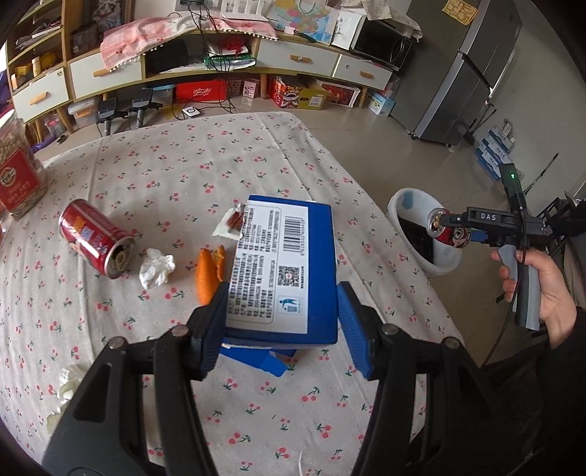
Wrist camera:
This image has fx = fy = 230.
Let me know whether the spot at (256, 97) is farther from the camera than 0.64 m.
yes
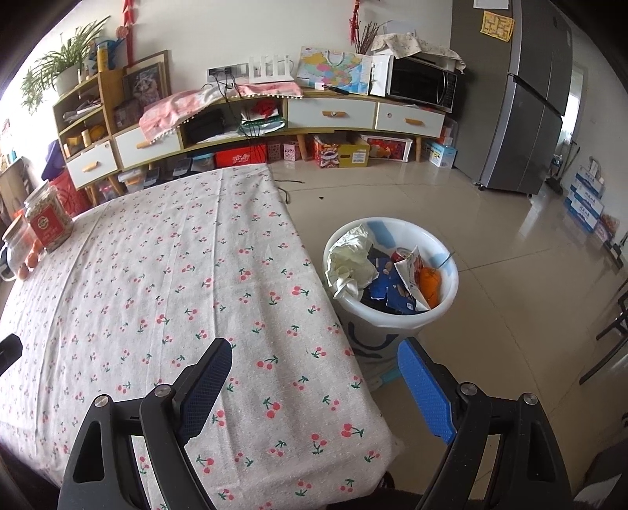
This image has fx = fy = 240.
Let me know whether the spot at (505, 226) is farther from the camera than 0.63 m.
yes
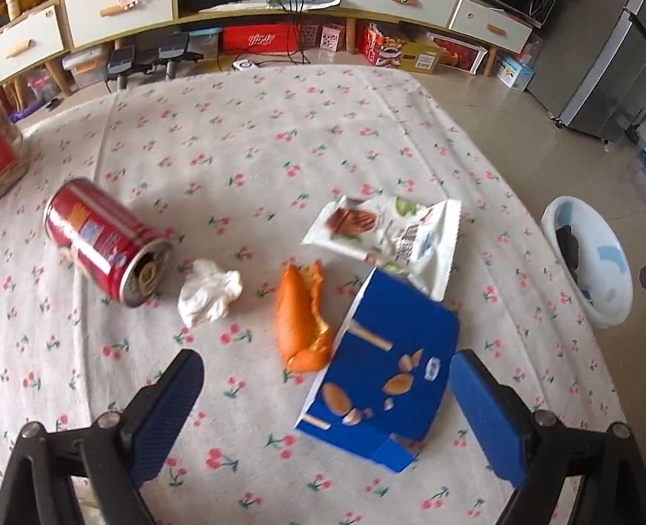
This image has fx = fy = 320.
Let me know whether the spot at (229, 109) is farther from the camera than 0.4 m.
no
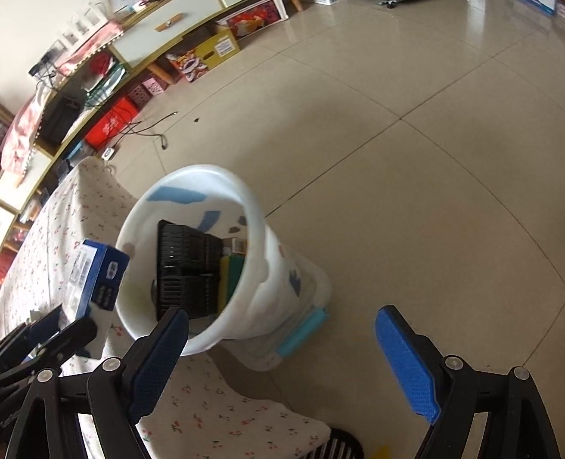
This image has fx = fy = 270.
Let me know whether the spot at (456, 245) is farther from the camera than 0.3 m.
yes
